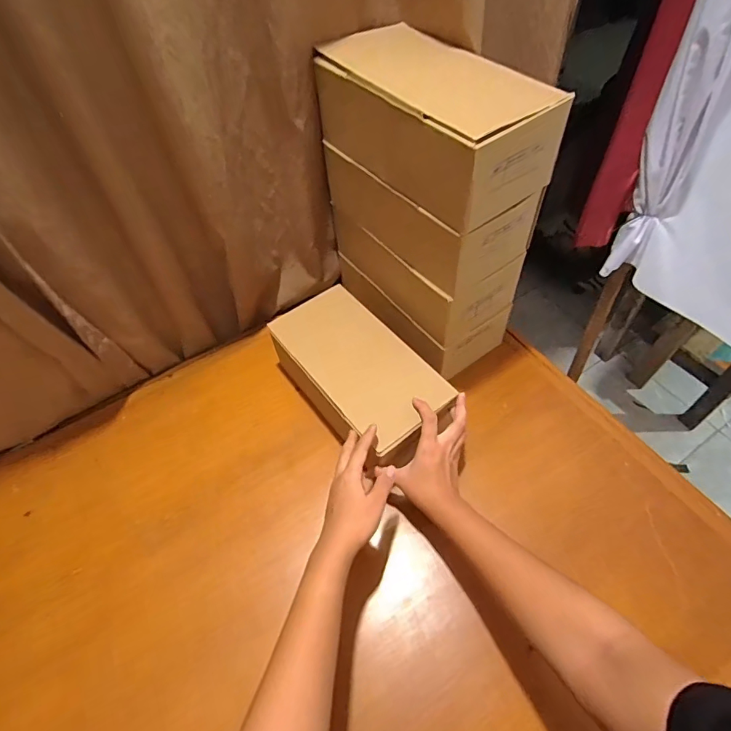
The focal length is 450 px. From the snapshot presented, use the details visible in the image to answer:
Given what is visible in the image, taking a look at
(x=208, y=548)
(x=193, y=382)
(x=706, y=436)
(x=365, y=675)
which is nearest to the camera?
(x=365, y=675)

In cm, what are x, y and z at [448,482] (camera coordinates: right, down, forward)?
(9.8, 13.8, 53.0)

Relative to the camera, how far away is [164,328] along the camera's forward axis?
27.74 inches

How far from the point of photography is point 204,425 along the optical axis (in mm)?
706

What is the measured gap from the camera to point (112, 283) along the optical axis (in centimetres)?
60.2

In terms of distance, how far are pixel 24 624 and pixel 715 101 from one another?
1.116 meters

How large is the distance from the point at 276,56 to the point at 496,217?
29.6 centimetres

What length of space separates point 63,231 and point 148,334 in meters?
0.211

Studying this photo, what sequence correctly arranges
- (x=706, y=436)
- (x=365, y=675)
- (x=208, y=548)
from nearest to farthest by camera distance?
(x=365, y=675), (x=208, y=548), (x=706, y=436)

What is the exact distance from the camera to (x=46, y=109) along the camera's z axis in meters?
0.435

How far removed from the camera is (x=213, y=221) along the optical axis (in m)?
0.594

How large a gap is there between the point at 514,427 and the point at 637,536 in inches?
7.84

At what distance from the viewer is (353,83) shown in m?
0.484

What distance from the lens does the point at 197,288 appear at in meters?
0.694

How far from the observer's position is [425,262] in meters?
0.553

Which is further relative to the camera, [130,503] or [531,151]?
[130,503]

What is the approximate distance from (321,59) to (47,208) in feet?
1.128

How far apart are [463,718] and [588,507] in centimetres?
28.9

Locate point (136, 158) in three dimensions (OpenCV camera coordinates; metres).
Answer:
(-0.253, -0.228, 0.496)

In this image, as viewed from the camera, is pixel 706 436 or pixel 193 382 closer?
pixel 193 382

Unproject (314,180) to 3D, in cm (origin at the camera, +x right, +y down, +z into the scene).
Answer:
(-7.2, -25.9, 63.1)

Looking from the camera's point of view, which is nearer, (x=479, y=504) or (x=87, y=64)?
(x=87, y=64)

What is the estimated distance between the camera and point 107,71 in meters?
0.415
